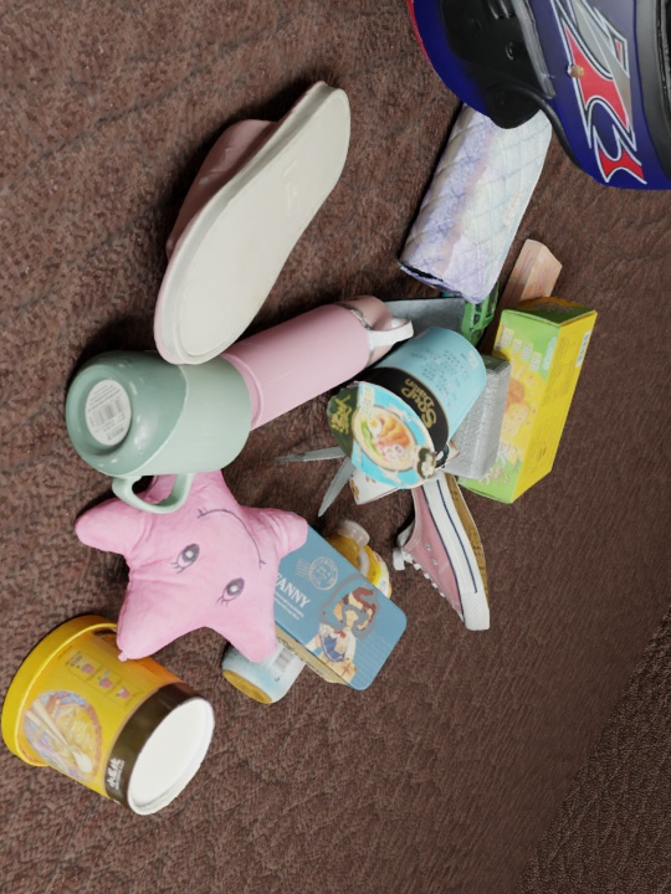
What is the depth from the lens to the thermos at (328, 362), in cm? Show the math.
Opposite edges: (251, 406), (411, 326)
Actual span parallel to the image plane ~ 14.3 cm
Span in the image = sqrt((411 - 251)**2 + (406 - 326)**2) = 179 px
Focal length ~ 1140 px
Distance = focal length * actual span / span in the image = 1140 * 14.3 / 179 = 91.1 cm
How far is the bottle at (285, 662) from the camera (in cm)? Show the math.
Opposite edges: (367, 533), (230, 685)
Actual span parallel to the image plane ~ 19.4 cm
Span in the image = sqrt((367 - 230)**2 + (685 - 533)**2) = 205 px
Distance = focal length * actual span / span in the image = 1140 * 19.4 / 205 = 107.9 cm
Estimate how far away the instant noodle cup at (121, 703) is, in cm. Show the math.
Opposite edges: (20, 667), (203, 760)
Actual span parallel to the image plane ~ 15.2 cm
Span in the image = sqrt((203 - 20)**2 + (760 - 667)**2) = 205 px
Distance = focal length * actual span / span in the image = 1140 * 15.2 / 205 = 84.5 cm
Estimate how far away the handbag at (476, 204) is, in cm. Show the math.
Opposite edges: (541, 112), (465, 300)
Actual span parallel to the image plane ~ 19.0 cm
Span in the image = sqrt((541 - 465)**2 + (300 - 112)**2) = 203 px
Distance = focal length * actual span / span in the image = 1140 * 19.0 / 203 = 106.7 cm
